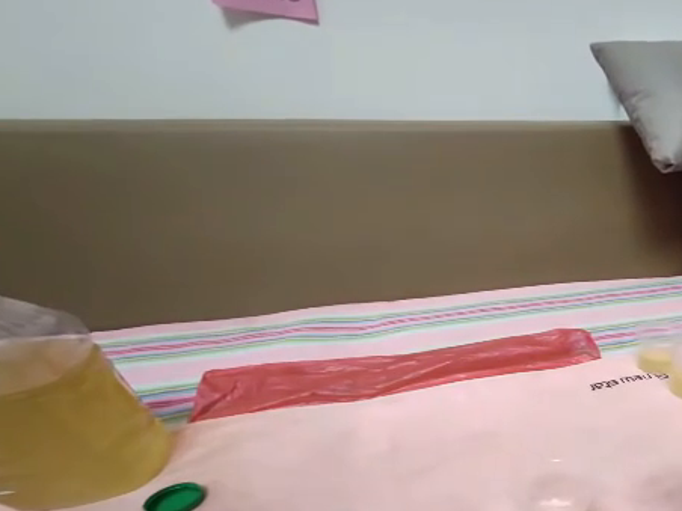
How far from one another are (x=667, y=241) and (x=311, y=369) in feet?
2.28

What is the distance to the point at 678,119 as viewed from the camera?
670 mm

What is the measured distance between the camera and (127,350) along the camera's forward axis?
0.87 metres

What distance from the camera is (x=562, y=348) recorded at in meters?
0.57

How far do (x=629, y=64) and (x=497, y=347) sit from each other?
626 mm

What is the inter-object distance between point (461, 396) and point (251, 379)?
0.25 m

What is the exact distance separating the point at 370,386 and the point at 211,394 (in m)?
0.17

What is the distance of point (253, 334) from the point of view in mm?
853

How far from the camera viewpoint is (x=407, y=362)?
2.052 feet

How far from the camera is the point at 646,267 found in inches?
32.33

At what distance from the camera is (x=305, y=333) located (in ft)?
2.71

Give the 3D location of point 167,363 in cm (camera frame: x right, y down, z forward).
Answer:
(-22.6, 20.0, 78.4)

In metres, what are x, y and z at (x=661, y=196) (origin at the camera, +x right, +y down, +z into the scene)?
(0.556, -0.171, 0.813)

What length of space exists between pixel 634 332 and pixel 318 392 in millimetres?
410

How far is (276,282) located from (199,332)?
17.7 cm

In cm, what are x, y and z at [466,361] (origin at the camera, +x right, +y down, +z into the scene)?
(13.8, 16.7, 59.2)

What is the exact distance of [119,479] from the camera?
519mm

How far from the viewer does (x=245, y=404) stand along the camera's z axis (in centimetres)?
61.1
